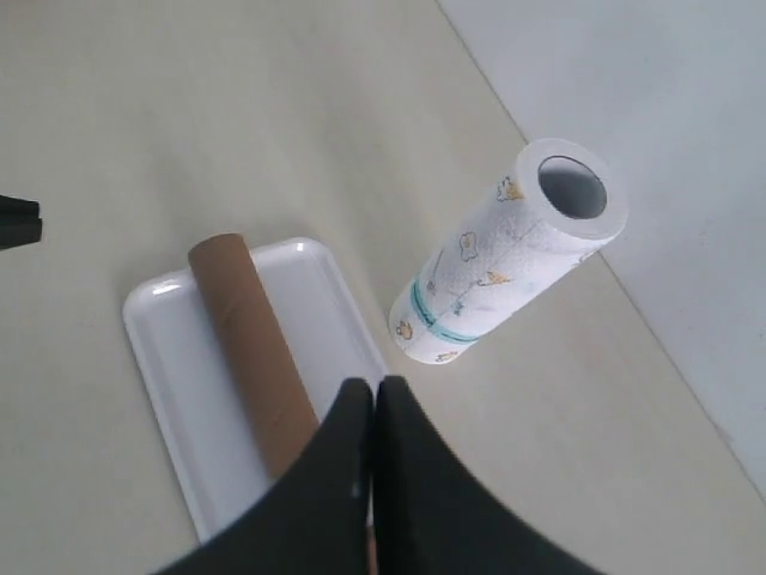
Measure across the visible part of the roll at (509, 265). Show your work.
True size ≈ 7.8 cm
Endpoints: (470, 213), (534, 298)
Size in the image = √((534 − 470)² + (298 − 213)²) = 106 px
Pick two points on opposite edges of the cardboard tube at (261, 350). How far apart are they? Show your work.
True size ≈ 4.9 cm
Endpoints: (228, 364), (285, 341)
Size in the image = √((285 − 228)² + (364 − 341)²) = 61 px
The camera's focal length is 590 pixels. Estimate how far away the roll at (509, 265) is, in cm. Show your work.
Depth = focal length × true size ÷ size in the image = 590 × 7.8 ÷ 106 = 43.4 cm
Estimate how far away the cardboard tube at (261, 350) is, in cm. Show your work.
Depth = focal length × true size ÷ size in the image = 590 × 4.9 ÷ 61 = 47.4 cm
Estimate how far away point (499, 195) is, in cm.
38.5
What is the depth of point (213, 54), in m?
0.66
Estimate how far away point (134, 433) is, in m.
0.47
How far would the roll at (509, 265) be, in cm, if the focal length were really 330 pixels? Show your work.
Depth = focal length × true size ÷ size in the image = 330 × 7.8 ÷ 106 = 24.3 cm
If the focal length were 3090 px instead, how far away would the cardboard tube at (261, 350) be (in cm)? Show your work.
Depth = focal length × true size ÷ size in the image = 3090 × 4.9 ÷ 61 = 248.2 cm
